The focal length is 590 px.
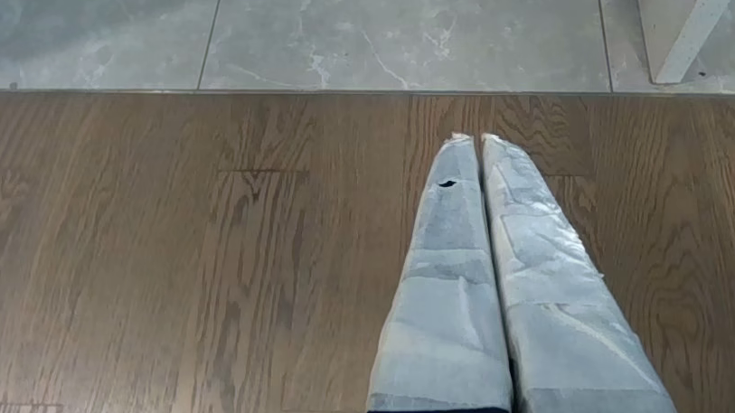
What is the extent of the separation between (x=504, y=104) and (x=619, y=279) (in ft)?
0.961

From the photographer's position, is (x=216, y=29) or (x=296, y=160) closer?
(x=296, y=160)

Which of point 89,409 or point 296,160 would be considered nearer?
point 89,409

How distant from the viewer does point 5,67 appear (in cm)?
95.2

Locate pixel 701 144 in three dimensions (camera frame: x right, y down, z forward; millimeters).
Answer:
(464, -86, 768)

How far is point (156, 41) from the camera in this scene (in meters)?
0.945

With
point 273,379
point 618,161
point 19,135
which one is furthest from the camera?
point 19,135

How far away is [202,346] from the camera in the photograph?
733 millimetres

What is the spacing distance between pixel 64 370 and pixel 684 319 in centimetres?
75.0

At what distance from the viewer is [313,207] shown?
2.607 feet

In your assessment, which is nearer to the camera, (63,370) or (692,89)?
(63,370)

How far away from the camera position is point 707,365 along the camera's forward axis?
0.657m

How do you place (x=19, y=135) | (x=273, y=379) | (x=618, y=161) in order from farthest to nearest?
(x=19, y=135)
(x=618, y=161)
(x=273, y=379)

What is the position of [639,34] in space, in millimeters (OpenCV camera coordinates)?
(419, -265, 855)

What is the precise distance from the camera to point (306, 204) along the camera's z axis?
0.797m

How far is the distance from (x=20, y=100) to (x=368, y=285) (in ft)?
1.991

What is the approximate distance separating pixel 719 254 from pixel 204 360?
0.652 metres

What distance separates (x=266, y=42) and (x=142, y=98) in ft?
0.663

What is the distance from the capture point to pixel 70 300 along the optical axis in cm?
77.7

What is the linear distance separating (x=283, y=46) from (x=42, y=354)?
52.7cm

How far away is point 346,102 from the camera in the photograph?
0.859 metres

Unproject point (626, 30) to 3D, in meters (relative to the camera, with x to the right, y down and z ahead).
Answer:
(0.400, -0.273, 0.861)

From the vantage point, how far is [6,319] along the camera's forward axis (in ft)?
2.548
